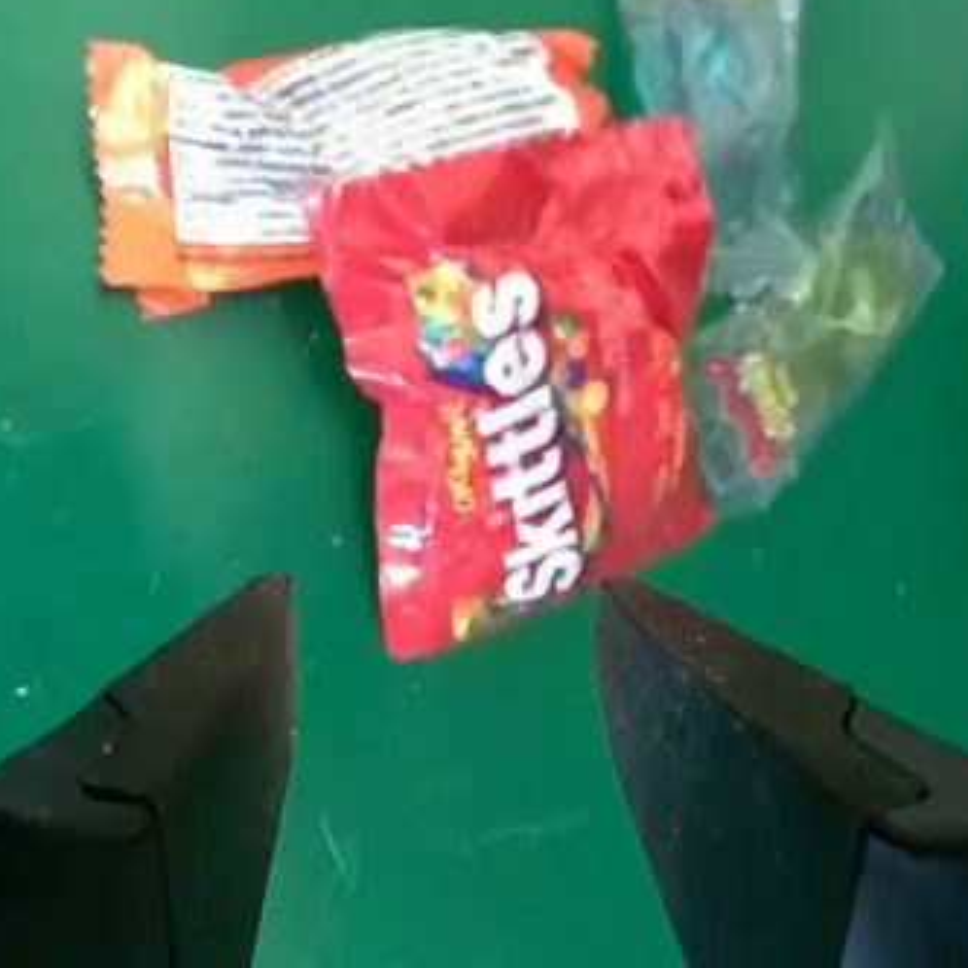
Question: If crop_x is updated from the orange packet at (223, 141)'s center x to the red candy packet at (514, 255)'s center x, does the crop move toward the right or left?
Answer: right

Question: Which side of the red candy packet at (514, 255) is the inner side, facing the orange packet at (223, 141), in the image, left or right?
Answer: left

